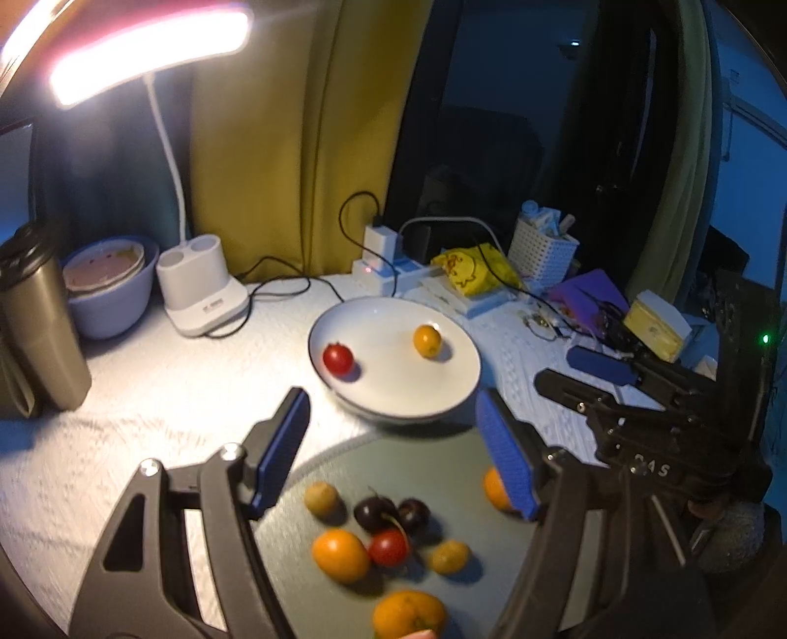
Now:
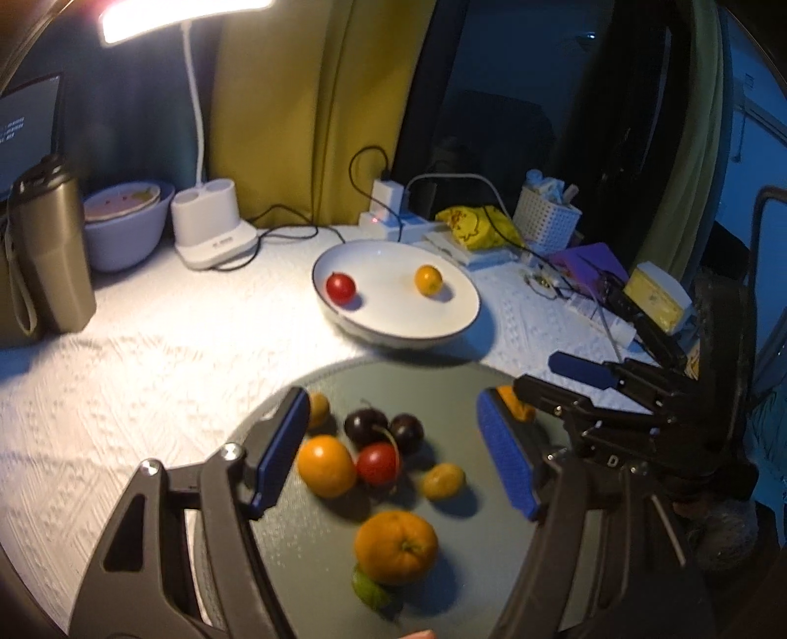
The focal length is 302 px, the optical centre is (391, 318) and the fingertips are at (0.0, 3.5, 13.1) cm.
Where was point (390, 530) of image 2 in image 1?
[404, 612]
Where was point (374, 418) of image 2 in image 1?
[382, 506]
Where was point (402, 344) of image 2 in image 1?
[405, 421]
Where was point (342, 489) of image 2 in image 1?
[358, 576]
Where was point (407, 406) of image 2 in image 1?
[412, 488]
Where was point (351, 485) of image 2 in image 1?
[366, 571]
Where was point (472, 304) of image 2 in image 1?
[473, 367]
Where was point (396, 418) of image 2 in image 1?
[403, 503]
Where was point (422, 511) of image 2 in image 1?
[432, 583]
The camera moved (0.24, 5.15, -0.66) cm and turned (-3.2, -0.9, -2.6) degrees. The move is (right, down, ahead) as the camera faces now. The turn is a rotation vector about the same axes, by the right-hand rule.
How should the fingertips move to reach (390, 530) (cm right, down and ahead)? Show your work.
In image 1: (404, 612)
Lens distortion: too large to triangulate
Depth ≈ 11.9 cm
Right of the camera ≈ -0.1 cm
Down from the camera ≈ 10.2 cm
Offset = (right, down, depth) - fingertips = (-0.1, 10.2, 11.9) - (0.0, 3.5, 13.1) = (-0.1, 6.7, -1.2) cm
Between the fingers? no
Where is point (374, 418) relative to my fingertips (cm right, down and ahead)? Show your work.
In image 1: (382, 506)
Lens distortion: too large to triangulate
Depth ≈ 18.4 cm
Right of the camera ≈ -1.1 cm
Down from the camera ≈ 6.3 cm
Offset = (right, down, depth) - fingertips = (-1.1, 6.3, 18.4) - (0.0, 3.5, 13.1) = (-1.1, 2.8, 5.3) cm
Between the fingers? no
